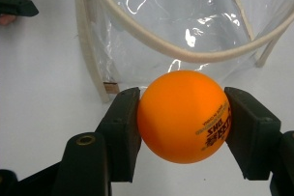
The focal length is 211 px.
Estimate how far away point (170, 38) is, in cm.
33.1
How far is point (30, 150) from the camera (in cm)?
30.3
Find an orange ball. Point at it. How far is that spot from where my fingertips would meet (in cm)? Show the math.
Where the fingertips would meet: pixel (183, 121), depth ≈ 11.2 cm
Orange ball: pixel (182, 118), depth ≈ 8.6 cm
Forward = object depth − fingertip depth = 8.6 − 11.2 = -2.6 cm
Right of the fingertips ≈ -0.3 cm
Down from the fingertips ≈ -0.3 cm
Total distance = √(forward² + right² + down²) = √((-2.6)² + (-0.3)² + (-0.3)²) = 2.6 cm
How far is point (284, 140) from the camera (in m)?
0.071
